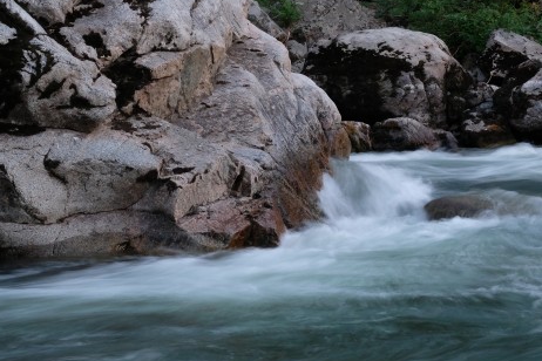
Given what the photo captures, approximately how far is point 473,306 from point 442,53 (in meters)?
10.1

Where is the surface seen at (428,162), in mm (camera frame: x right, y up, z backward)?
(2232, 257, -13031)

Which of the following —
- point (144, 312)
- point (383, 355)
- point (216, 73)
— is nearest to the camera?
point (383, 355)

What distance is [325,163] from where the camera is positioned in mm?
9707

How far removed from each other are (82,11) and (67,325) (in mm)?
3397

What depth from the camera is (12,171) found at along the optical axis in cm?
720

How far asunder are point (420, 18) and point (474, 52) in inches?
74.2

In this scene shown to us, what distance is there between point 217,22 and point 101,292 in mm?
3732

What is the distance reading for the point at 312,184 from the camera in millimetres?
9127

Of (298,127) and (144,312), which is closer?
(144,312)

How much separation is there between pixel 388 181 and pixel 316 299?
393 cm

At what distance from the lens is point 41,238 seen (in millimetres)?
7382

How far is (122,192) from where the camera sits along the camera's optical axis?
7.51 meters

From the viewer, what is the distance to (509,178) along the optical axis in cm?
1191

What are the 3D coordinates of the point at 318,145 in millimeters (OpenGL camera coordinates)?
(495, 360, -9613)

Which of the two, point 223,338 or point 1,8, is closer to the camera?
point 223,338

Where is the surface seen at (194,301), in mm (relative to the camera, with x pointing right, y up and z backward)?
(-539, -852, -6510)

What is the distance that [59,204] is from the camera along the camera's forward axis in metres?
7.34

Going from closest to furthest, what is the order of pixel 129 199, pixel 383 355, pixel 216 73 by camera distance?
pixel 383 355, pixel 129 199, pixel 216 73

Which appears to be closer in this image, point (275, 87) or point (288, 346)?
point (288, 346)

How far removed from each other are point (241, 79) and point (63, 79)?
2106mm

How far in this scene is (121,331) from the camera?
5.85m

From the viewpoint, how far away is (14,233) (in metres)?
7.35
